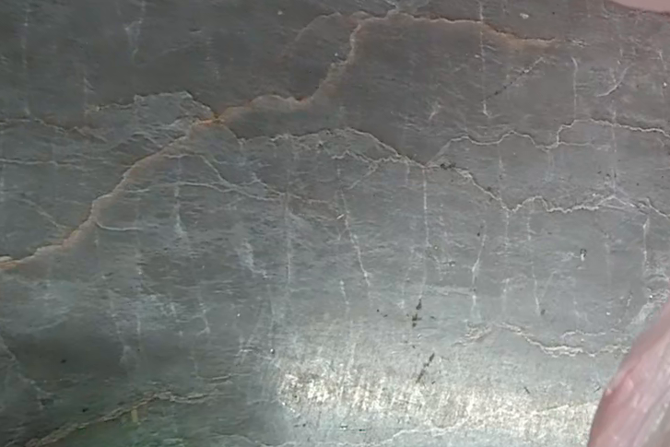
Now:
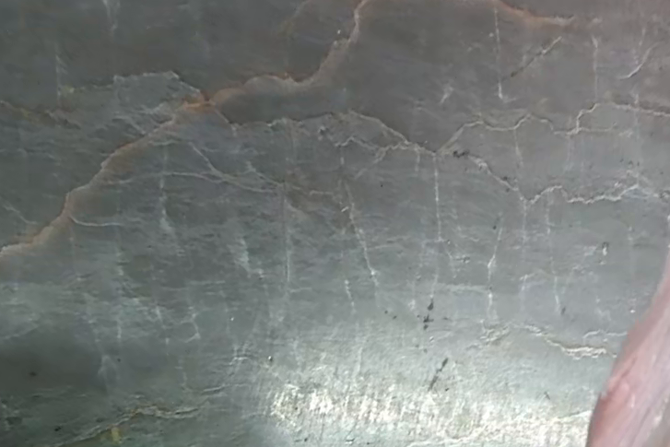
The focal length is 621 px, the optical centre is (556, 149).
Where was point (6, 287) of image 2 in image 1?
[40, 283]
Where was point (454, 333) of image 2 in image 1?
[440, 330]
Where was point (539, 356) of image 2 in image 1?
[520, 353]
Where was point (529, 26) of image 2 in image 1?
[512, 47]
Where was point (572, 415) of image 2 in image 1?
[550, 408]
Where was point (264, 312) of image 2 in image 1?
[267, 309]
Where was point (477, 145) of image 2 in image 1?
[463, 158]
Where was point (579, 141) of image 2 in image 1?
[558, 154]
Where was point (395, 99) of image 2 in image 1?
[387, 115]
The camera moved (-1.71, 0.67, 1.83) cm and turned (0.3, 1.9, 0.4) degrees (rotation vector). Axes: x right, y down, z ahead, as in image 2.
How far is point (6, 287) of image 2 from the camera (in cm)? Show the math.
Same point in image 1: (40, 283)
Lens distortion: small, but non-square pixels can throw off triangulation
Estimated depth: about 19.5 cm
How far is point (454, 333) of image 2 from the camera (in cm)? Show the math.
Same point in image 1: (440, 330)
Lens distortion: small, but non-square pixels can throw off triangulation
Estimated depth: about 23.4 cm
